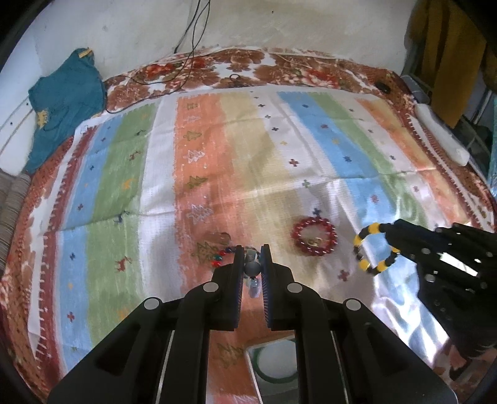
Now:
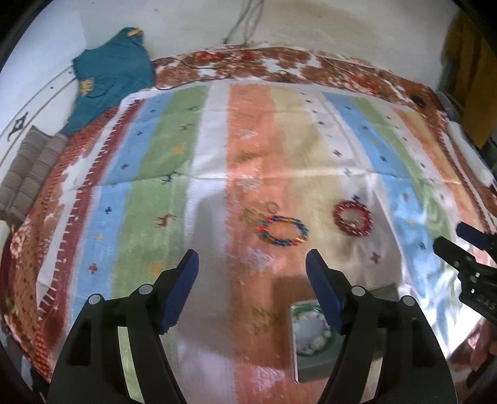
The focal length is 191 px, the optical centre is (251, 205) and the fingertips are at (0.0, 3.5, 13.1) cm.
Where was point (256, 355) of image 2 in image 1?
[230, 386]
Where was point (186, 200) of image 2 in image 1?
[138, 241]
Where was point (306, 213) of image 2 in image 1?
[261, 239]
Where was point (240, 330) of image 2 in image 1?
[209, 365]
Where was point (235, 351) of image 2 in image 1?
[209, 385]
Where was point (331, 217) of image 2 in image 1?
[290, 239]
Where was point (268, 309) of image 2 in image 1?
[233, 344]
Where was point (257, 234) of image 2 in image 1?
[212, 270]
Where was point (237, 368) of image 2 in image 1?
[214, 399]
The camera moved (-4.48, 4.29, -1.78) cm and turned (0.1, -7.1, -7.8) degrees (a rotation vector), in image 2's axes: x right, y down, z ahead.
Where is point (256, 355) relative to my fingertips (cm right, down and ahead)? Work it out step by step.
Match in image 1: (230, 386)
Lens distortion: too large to triangulate
Depth ≈ 18.2 cm
Right of the camera ≈ 0.6 cm
Down from the camera ≈ 18.5 cm
Offset = (right, down, depth) - fingertips = (0.6, 18.5, 18.2) - (0.0, 3.5, 13.1) = (0.6, 15.0, 5.1) cm
Between the fingers? no
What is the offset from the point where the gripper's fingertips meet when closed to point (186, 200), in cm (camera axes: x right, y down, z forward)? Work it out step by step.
Match in image 1: (138, 241)
Lens distortion: too large to triangulate
Depth ≈ 30.1 cm
Right of the camera ≈ -10.7 cm
Down from the camera ≈ -0.8 cm
Offset = (right, down, depth) - fingertips = (-10.7, -0.8, 30.1) - (0.0, 3.5, 13.1) = (-10.7, -4.3, 17.0) cm
Between the fingers? no
